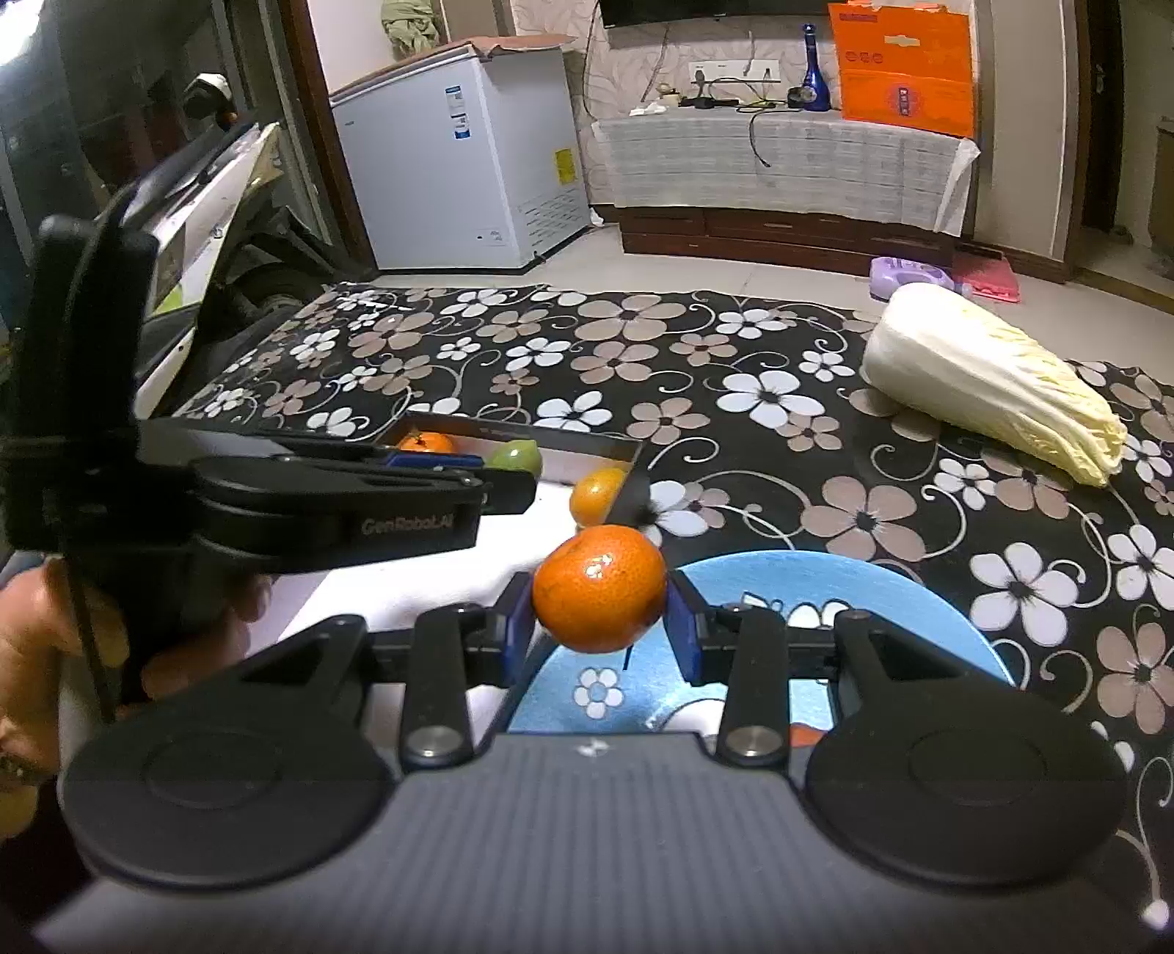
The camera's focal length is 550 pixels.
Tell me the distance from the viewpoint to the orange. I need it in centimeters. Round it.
13 cm.
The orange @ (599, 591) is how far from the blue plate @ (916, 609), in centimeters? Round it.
16 cm.
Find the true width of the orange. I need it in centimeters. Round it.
3 cm.
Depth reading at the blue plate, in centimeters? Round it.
20 cm.
